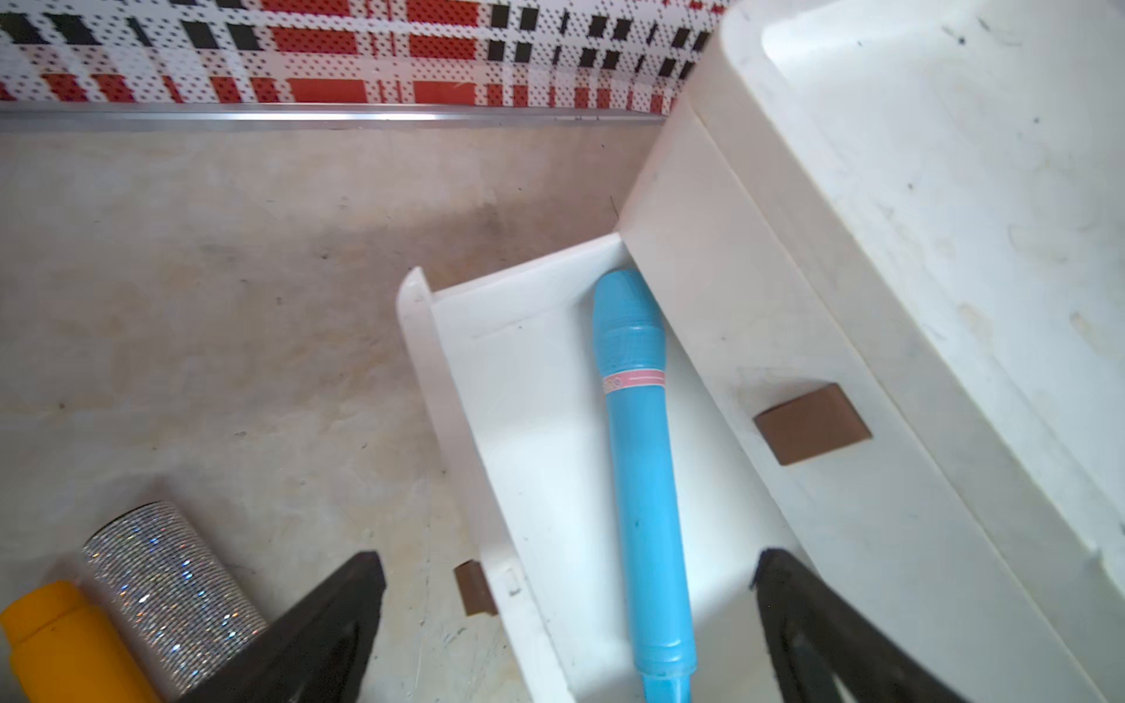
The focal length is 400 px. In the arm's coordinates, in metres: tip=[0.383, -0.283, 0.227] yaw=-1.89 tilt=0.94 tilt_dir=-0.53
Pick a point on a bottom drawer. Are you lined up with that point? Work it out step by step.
Bottom drawer: at (548, 501)
Spot straight below the gripper: (522, 562)
Error right in the picture ≈ 0.024 m
Error up in the picture ≈ 0.027 m
Picture right, in the arm's axes = (cos(yaw), sin(yaw)) = (cos(-1.89), sin(-1.89)) = (-0.314, -0.949)
Picture up, in the arm's axes = (-sin(yaw), cos(yaw)) = (0.949, -0.314)
Move = error right × picture right + error up × picture up = 0.024 × (-0.314, -0.949) + 0.027 × (0.949, -0.314) = (0.018, -0.031) m
New position = tip + move = (0.383, -0.283) + (0.018, -0.031) = (0.401, -0.314) m
Distance to move = √(0.018² + (-0.031)²) = 0.036 m
Lined up (within 0.02 m)? 0.036 ≥ 0.02, so no
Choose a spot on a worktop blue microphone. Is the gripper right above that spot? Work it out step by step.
Worktop blue microphone: at (627, 313)
Spot straight below the gripper: (522, 562)
Error right in the picture ≈ 0.056 m
Error up in the picture ≈ 0.117 m
Picture right, in the arm's axes = (cos(yaw), sin(yaw)) = (cos(-1.89), sin(-1.89)) = (-0.314, -0.949)
Picture up, in the arm's axes = (-sin(yaw), cos(yaw)) = (0.949, -0.314)
Move = error right × picture right + error up × picture up = 0.056 × (-0.314, -0.949) + 0.117 × (0.949, -0.314) = (0.093, -0.090) m
New position = tip + move = (0.383, -0.283) + (0.093, -0.090) = (0.476, -0.373) m
Distance to move = √(0.093² + (-0.090)²) = 0.129 m
Lined up (within 0.02 m)? 0.129 ≥ 0.02, so no
